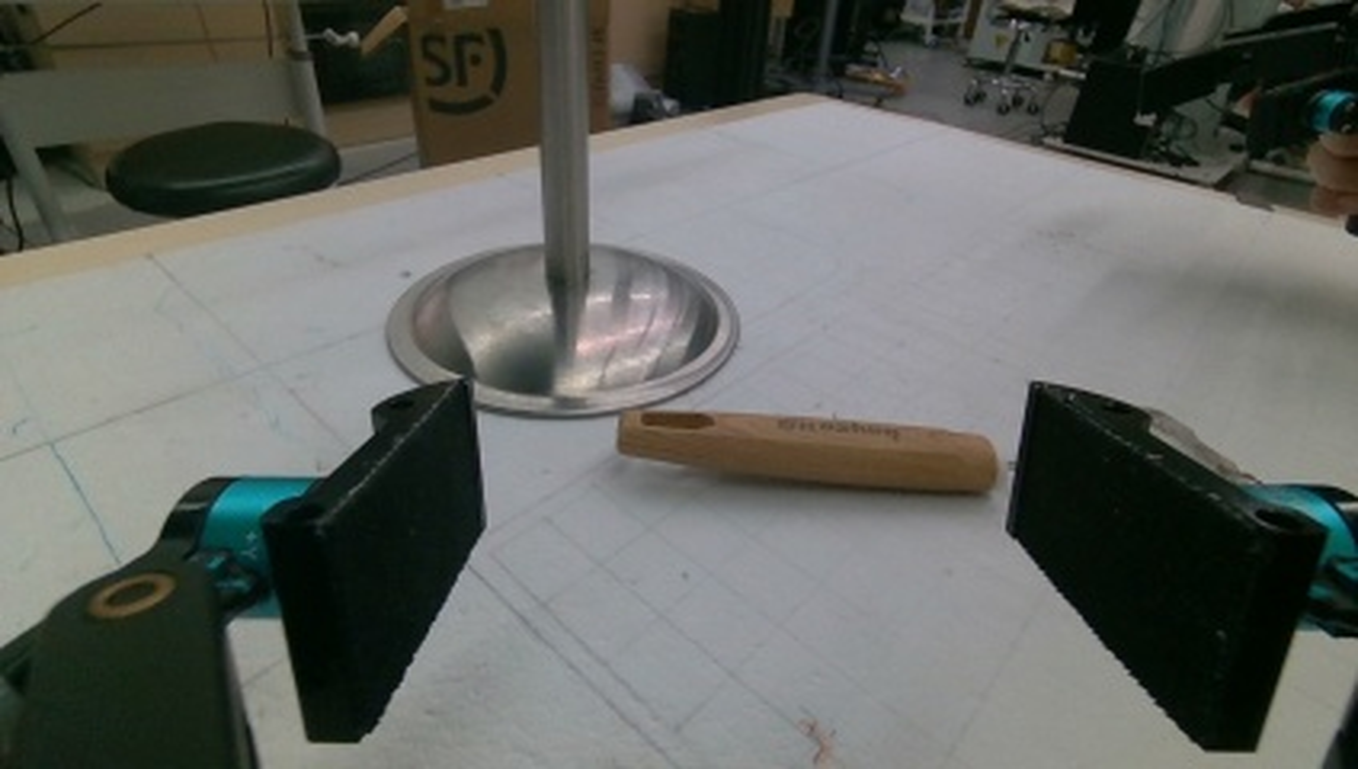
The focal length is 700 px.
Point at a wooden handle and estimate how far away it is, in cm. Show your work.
Pixel: (808, 450)
Edge pixels: (620, 434), (1000, 466)
Size in the image = √((1000 - 620)² + (466 - 434)²) = 381 px
True size ≈ 12.2 cm
Depth = focal length × true size / size in the image = 700 × 12.2 / 381 = 22.4 cm
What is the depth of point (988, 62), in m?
4.321
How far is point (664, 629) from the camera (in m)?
0.178
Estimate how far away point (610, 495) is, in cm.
21.7
